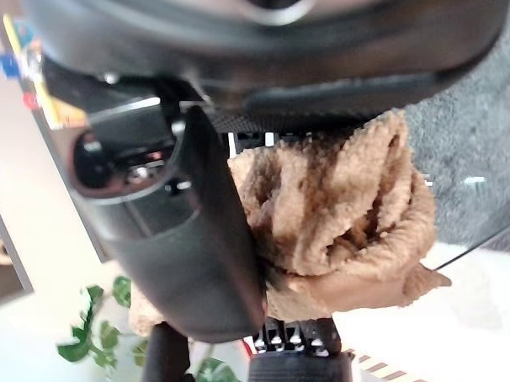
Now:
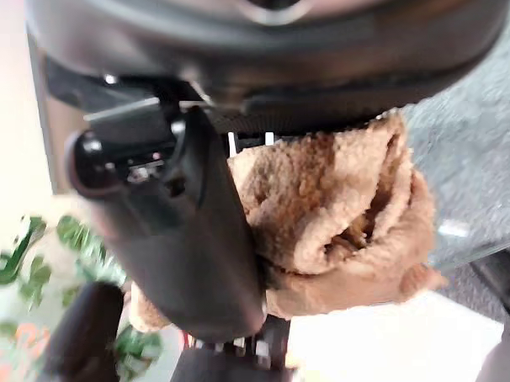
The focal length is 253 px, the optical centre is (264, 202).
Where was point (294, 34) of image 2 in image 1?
on the gripper
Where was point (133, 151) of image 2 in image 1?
on the gripper
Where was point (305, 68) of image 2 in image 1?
on the gripper
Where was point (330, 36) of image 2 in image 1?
on the gripper
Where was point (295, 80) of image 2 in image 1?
on the gripper
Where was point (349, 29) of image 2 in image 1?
on the gripper
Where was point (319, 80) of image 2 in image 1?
on the gripper
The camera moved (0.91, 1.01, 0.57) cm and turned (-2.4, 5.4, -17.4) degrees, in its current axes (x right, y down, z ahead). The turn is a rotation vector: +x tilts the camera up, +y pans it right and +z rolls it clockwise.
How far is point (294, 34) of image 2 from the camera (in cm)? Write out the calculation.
In image 1: it moves with the camera, so can't triangulate
Estimated depth ≈ 4.1 cm
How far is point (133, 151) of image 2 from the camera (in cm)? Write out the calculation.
In image 1: it moves with the camera, so can't triangulate
Estimated depth ≈ 5.6 cm
